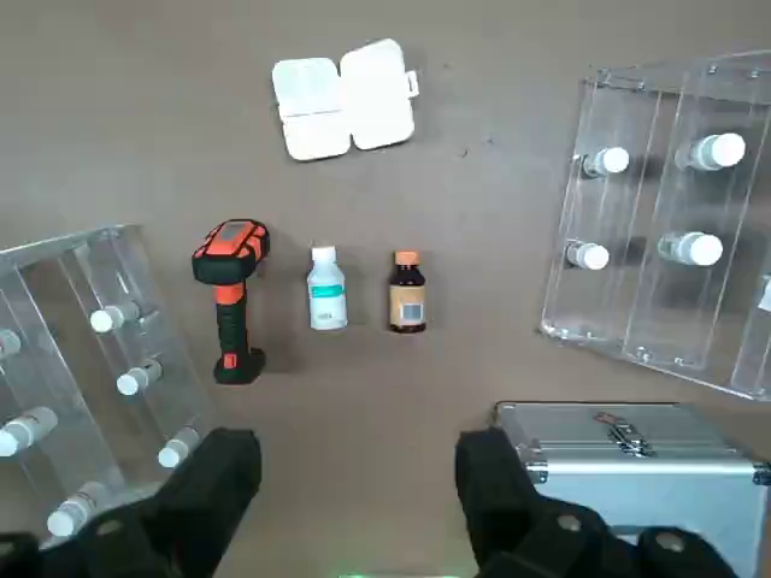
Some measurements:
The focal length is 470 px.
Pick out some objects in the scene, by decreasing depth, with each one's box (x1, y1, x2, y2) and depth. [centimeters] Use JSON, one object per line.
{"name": "clear acrylic rack", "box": [0, 225, 213, 543], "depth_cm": 63.7}
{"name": "white plastic bottle", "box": [158, 427, 200, 468], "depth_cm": 59.5}
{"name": "white plastic bottle", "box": [117, 359, 163, 396], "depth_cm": 57.3}
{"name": "clear acrylic rack", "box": [541, 51, 771, 400], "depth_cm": 55.9}
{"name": "white plastic bottle", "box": [89, 301, 141, 334], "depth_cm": 55.6}
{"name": "brown glass bottle", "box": [389, 250, 426, 334], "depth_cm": 55.5}
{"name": "white plastic bottle", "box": [307, 247, 348, 330], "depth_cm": 55.5}
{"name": "white plastic bottle", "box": [566, 241, 610, 271], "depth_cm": 52.3}
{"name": "white plastic bottle", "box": [0, 329, 22, 360], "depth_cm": 51.8}
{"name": "white plastic bottle", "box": [47, 482, 107, 537], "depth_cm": 51.3}
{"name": "black orange handheld scanner", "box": [192, 219, 270, 384], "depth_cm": 51.1}
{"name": "white plastic bottle", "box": [0, 407, 58, 458], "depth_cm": 51.1}
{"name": "white plastic bottle", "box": [582, 147, 630, 178], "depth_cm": 50.2}
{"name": "silver metal case", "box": [494, 402, 771, 578], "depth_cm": 46.1}
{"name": "white plastic bottle", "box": [658, 231, 723, 266], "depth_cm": 44.9}
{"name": "white plastic bottle", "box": [676, 132, 746, 171], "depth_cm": 44.6}

